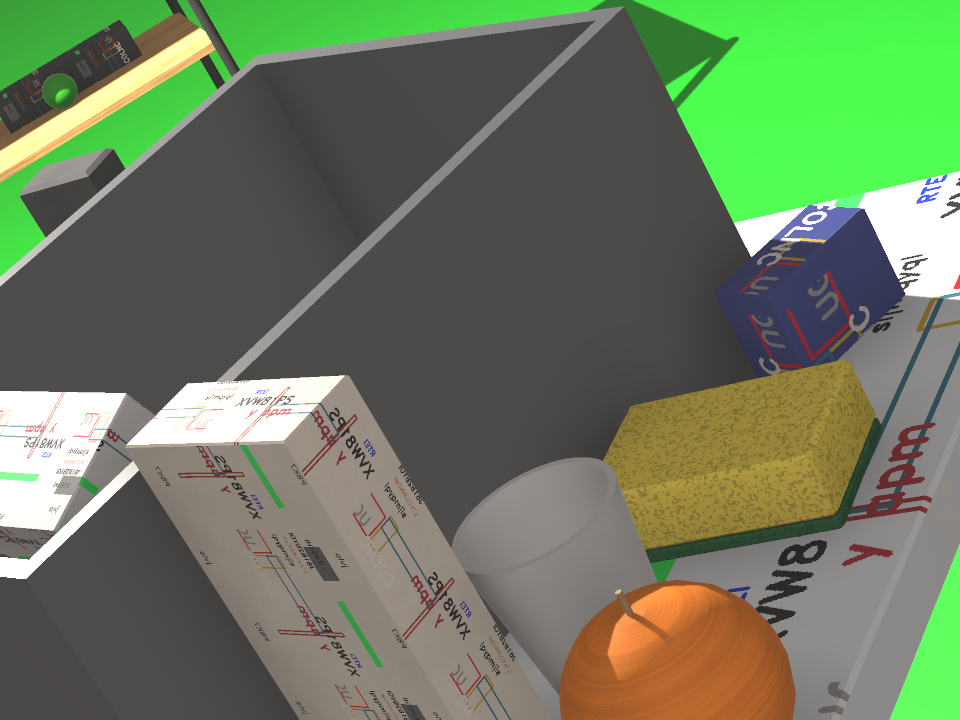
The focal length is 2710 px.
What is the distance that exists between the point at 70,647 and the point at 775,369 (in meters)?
0.36

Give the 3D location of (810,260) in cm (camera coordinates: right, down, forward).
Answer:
(14.2, -4.3, 116.9)

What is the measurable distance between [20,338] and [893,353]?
0.40 meters

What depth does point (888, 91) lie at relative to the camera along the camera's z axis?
3.29m

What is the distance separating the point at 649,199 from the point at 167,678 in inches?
12.49

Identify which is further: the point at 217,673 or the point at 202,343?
the point at 202,343

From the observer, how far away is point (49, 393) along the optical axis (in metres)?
1.06

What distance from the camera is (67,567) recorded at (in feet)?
3.21

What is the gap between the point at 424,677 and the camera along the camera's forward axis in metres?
0.97

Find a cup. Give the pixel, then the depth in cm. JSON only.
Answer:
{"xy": [565, 573], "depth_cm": 98.2}

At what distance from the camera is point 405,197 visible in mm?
1342

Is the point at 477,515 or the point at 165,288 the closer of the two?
the point at 477,515

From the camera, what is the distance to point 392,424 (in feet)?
3.55

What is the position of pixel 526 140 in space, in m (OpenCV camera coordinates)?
(0.019, -0.091, 1.130)

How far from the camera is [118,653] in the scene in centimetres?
99.3

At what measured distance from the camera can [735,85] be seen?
353.5cm

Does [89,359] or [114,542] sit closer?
[114,542]

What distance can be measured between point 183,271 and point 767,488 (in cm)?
37.1

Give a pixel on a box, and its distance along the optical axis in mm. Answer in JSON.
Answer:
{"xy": [810, 291], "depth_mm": 1171}
